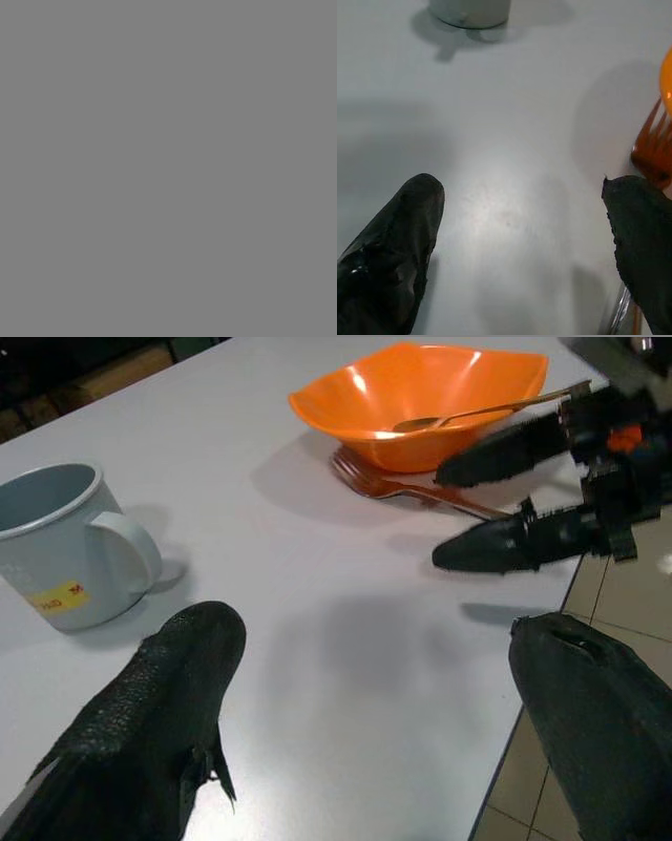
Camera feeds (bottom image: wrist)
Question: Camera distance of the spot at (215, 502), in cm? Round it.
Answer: 35cm

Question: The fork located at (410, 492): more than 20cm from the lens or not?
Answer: yes

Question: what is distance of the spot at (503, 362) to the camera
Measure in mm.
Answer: 341mm

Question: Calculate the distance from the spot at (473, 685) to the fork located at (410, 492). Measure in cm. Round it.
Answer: 17cm

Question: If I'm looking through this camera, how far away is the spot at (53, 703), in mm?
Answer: 229mm

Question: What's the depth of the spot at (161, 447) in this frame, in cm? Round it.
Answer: 44cm

